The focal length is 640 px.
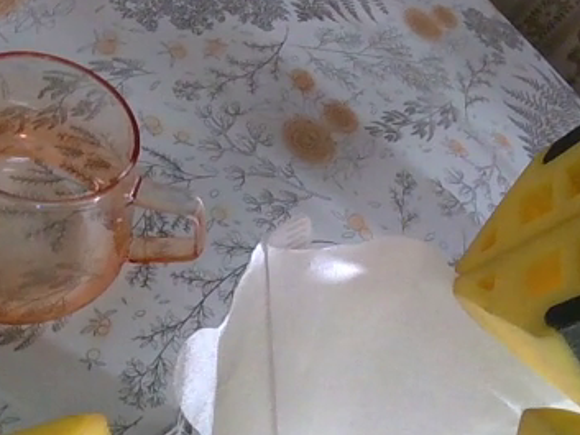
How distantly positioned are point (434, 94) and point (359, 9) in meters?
0.100

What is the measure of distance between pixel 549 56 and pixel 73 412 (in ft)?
2.079

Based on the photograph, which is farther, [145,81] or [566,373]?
[145,81]

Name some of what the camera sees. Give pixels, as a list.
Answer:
- filter (380, 386)

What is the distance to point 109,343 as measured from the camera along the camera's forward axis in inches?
11.91

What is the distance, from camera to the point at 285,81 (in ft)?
1.488

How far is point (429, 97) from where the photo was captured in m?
0.521

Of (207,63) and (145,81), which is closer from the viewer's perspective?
(145,81)

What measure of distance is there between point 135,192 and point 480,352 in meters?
0.162

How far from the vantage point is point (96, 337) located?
0.301 m

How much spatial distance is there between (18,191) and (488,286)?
0.255 metres

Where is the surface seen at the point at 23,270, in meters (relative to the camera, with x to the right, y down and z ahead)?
(-0.122, 0.024, 0.295)

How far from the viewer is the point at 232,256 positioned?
0.357m

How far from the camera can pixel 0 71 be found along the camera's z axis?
0.260 meters

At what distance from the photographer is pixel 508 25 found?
65.0 centimetres

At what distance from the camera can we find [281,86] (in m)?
0.448

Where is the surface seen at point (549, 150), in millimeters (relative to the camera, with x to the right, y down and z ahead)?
(60, -16, 145)

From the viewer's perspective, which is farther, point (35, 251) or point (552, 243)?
point (35, 251)
